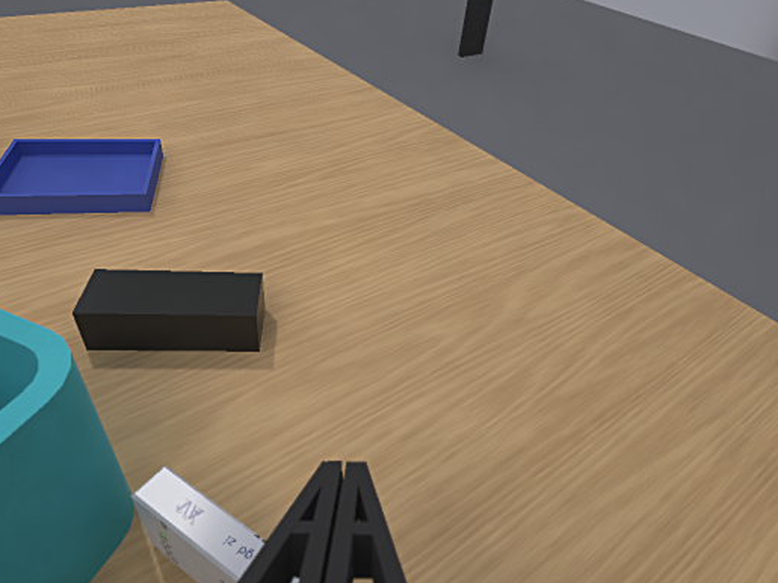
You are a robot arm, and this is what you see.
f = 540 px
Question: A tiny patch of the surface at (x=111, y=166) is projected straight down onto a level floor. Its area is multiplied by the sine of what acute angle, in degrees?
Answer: 90 deg

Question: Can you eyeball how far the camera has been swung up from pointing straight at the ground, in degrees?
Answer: 50 deg

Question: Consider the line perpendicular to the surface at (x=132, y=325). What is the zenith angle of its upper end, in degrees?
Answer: 90 deg

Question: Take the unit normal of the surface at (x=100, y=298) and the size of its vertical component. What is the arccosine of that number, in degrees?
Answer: 0 deg

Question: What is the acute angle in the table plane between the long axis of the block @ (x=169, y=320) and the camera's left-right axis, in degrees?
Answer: 5 deg

